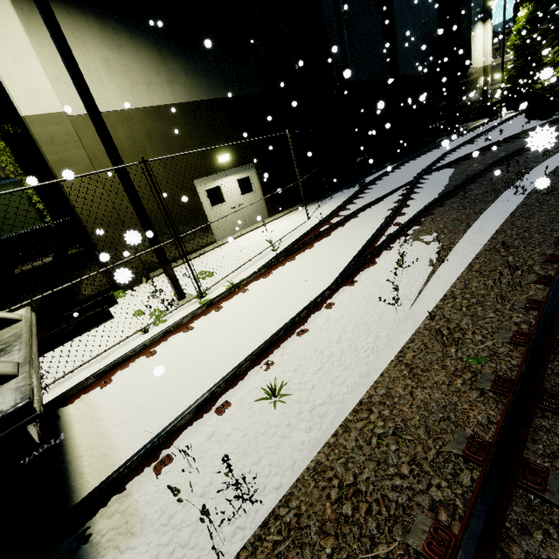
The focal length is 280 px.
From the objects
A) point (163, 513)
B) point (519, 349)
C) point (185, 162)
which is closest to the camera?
point (163, 513)

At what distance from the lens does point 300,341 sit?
3.77 metres

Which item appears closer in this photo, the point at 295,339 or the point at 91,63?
the point at 295,339

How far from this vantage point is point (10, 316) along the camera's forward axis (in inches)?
125

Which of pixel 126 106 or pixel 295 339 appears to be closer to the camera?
pixel 295 339

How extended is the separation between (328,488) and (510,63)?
42.3m

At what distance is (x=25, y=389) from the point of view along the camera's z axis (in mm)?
1765

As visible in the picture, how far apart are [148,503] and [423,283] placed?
438cm

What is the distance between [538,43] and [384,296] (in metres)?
38.5

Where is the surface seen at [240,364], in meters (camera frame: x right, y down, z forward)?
(-0.47, 1.03, 3.39)

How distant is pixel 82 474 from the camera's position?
2812 mm

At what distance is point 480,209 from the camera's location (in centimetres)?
674

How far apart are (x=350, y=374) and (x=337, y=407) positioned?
45cm

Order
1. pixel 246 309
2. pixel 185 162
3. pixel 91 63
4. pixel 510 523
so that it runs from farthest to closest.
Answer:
pixel 185 162
pixel 91 63
pixel 246 309
pixel 510 523

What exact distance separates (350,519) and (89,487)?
242cm

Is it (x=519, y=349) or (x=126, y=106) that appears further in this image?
(x=126, y=106)

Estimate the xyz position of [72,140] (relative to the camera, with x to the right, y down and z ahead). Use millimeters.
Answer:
(-5612, -3785, 7594)

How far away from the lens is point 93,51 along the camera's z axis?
8.05 meters

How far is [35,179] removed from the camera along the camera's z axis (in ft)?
18.4

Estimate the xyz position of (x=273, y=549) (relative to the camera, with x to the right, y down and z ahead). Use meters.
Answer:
(-0.04, 1.89, 1.96)

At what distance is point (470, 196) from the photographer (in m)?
7.61

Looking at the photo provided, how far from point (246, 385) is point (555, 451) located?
265cm

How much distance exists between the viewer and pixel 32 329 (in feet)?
10.1
